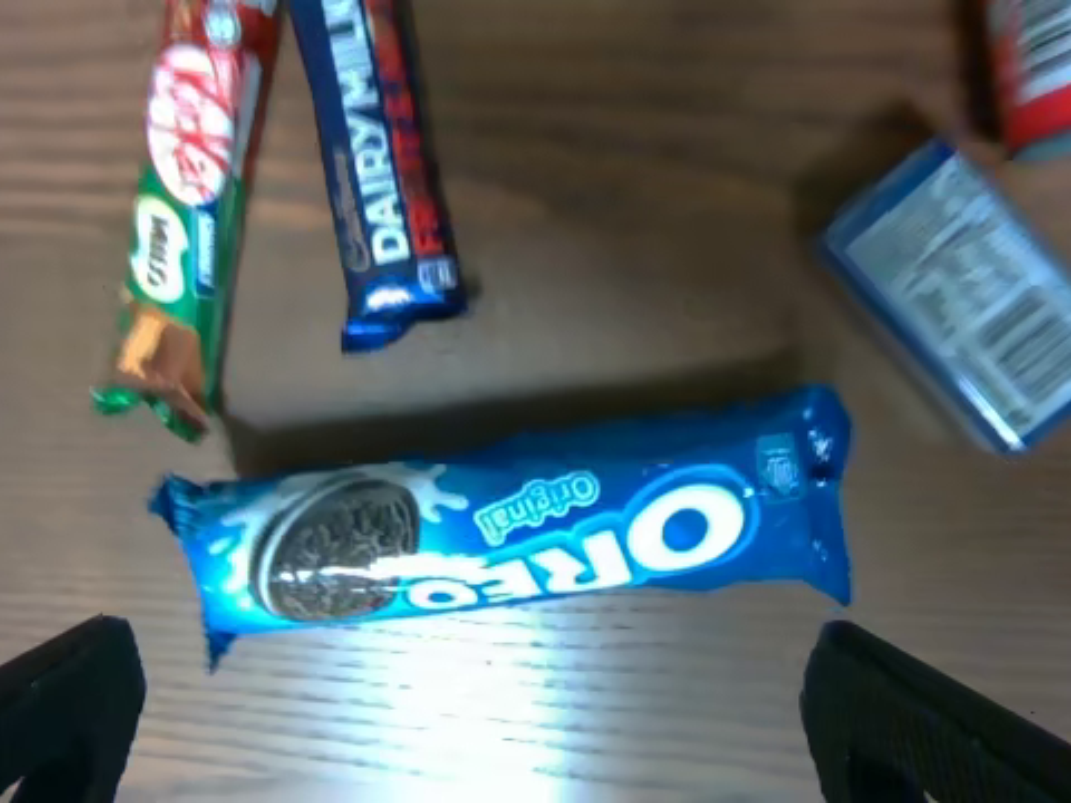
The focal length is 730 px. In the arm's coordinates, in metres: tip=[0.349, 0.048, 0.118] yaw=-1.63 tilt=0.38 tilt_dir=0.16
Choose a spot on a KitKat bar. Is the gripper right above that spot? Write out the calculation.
KitKat bar: pixel (188, 201)
Where the gripper would land: (491, 506)
Offset right in the image ≈ -0.087 m
Offset up in the image ≈ 0.080 m
Image right, in the arm's axes = (cos(yaw), sin(yaw)) = (cos(-1.63), sin(-1.63)) = (-0.059, -0.998)
Image up, in the arm's axes = (-sin(yaw), cos(yaw)) = (0.998, -0.059)
Move = offset right · image right + offset up · image up = -0.087 · (-0.059, -0.998) + 0.080 · (0.998, -0.059) = (0.085, 0.082) m
Goal = tip + move = (0.349, 0.048) + (0.085, 0.082) = (0.434, 0.130) m
Distance to move = √(0.085² + 0.082²) = 0.118 m
Lined up (within 0.02 m)? 0.118 ≥ 0.02, so no
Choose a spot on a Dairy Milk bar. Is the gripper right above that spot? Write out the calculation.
Dairy Milk bar: pixel (393, 166)
Where the gripper would land: (491, 506)
Offset right in the image ≈ -0.028 m
Offset up in the image ≈ 0.088 m
Image right, in the arm's axes = (cos(yaw), sin(yaw)) = (cos(-1.63), sin(-1.63)) = (-0.059, -0.998)
Image up, in the arm's axes = (-sin(yaw), cos(yaw)) = (0.998, -0.059)
Move = offset right · image right + offset up · image up = -0.028 · (-0.059, -0.998) + 0.088 · (0.998, -0.059) = (0.089, 0.023) m
Goal = tip + move = (0.349, 0.048) + (0.089, 0.023) = (0.438, 0.071) m
Distance to move = √(0.089² + 0.023²) = 0.092 m
Lined up (within 0.02 m)? 0.092 ≥ 0.02, so no
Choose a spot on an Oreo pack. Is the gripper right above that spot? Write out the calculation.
Oreo pack: pixel (514, 536)
Where the gripper would land: (491, 506)
Offset right in the image ≈ 0.006 m
Offset up in the image ≈ -0.008 m
Image right, in the arm's axes = (cos(yaw), sin(yaw)) = (cos(-1.63), sin(-1.63)) = (-0.059, -0.998)
Image up, in the arm's axes = (-sin(yaw), cos(yaw)) = (0.998, -0.059)
Move = offset right · image right + offset up · image up = 0.006 · (-0.059, -0.998) + (-0.008) · (0.998, -0.059) = (-0.008, -0.006) m
Goal = tip + move = (0.349, 0.048) + (-0.008, -0.006) = (0.341, 0.042) m
Distance to move = √((-0.008)² + (-0.006)²) = 0.010 m
Lined up (within 0.02 m)? 0.010 < 0.02, so yes
